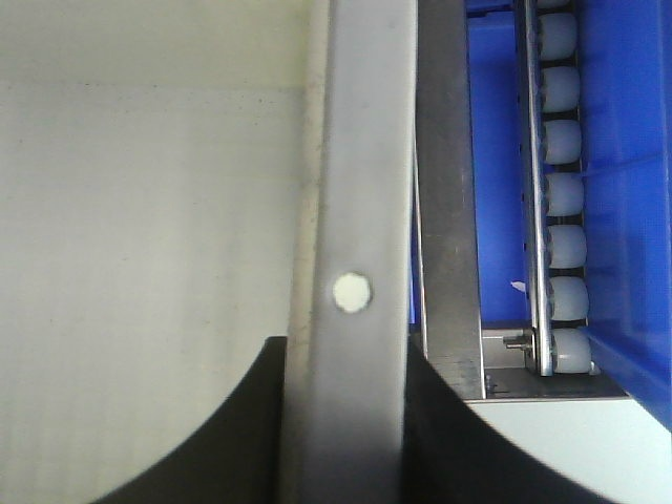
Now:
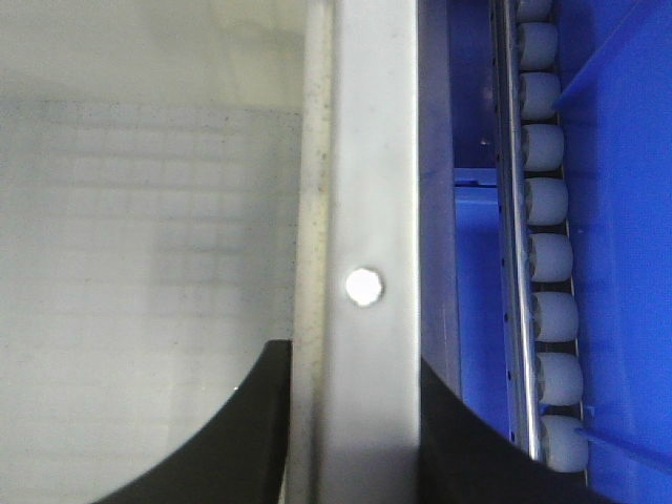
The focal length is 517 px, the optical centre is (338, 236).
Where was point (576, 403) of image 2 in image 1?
[577, 161]
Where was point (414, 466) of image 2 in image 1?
on the gripper
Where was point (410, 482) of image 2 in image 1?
on the gripper
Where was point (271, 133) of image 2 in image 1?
out of view
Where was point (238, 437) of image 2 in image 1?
on the gripper
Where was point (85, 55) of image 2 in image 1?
out of view
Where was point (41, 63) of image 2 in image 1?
out of view
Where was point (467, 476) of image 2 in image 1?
on the gripper
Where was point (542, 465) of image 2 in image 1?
on the gripper
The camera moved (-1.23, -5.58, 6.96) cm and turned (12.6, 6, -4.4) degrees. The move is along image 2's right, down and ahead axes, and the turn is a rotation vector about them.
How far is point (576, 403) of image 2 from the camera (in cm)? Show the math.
Same point in image 1: (577, 161)
Lens distortion: small
Corrected for the turn = (577, 161) rotated by (-12.6, -6, 4.4) degrees = (514, 292)
Shift in y = 292 - 403 = -111 px
Pixels from centre = 292 - 236 = 56 px
Depth = (focal length * move down - pixels from centre * move ahead) / shift = (517 * (-5.58) - 56 * 6.96) / (-111) = (-2884.86 - 389.76) / (-111) = -3274.62 / (-111) = 29.5 cm
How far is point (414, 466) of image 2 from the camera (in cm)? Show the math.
Same point in image 1: it moves with the camera, so can't triangulate
Estimated depth: about 8.1 cm
